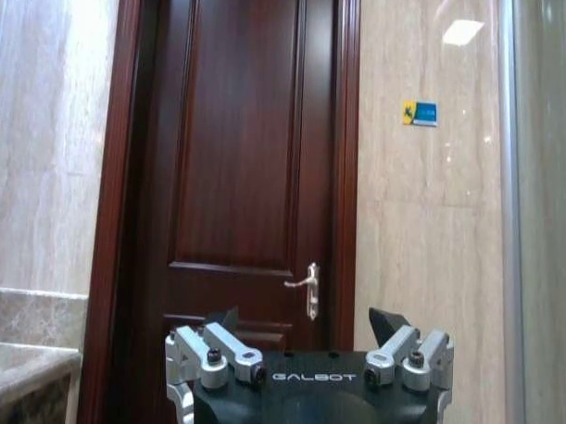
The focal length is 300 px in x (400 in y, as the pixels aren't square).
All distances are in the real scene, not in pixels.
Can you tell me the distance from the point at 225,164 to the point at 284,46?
0.394m

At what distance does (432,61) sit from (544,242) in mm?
547

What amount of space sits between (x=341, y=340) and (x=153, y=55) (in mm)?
966

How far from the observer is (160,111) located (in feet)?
3.523

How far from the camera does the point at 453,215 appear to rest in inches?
38.38

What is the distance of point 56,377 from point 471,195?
4.215 ft

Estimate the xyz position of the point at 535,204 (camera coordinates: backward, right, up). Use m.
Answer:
(-0.904, 0.778, 0.018)

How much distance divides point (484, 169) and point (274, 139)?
0.717 meters

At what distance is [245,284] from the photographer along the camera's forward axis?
1019 millimetres

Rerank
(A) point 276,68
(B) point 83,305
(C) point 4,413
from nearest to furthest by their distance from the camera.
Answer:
1. (C) point 4,413
2. (B) point 83,305
3. (A) point 276,68

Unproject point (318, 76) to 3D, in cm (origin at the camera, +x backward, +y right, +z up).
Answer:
(-109.9, 12.9, 37.0)

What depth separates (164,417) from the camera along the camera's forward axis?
0.970 m

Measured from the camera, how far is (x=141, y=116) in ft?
3.352

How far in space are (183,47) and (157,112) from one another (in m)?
0.204

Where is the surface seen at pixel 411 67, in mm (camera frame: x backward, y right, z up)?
(-1019, 440, 370)

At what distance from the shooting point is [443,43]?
1.033m

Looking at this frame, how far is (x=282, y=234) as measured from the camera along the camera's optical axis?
103.9 centimetres

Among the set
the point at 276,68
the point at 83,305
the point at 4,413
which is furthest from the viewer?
the point at 276,68

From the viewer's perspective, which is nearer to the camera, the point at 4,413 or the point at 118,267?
the point at 4,413

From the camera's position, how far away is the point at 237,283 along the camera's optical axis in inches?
40.14

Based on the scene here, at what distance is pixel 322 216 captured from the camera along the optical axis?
3.423ft

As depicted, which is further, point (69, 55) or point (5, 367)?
point (69, 55)

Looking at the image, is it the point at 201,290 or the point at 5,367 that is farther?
the point at 201,290
